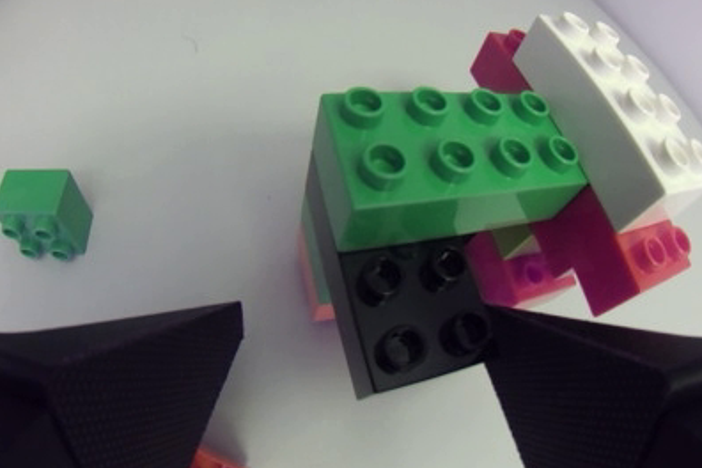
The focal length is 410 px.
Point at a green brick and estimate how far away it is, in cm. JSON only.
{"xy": [444, 165], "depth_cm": 7.9}
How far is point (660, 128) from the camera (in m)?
0.081
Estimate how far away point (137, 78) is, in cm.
18.5
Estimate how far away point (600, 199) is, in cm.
8.7
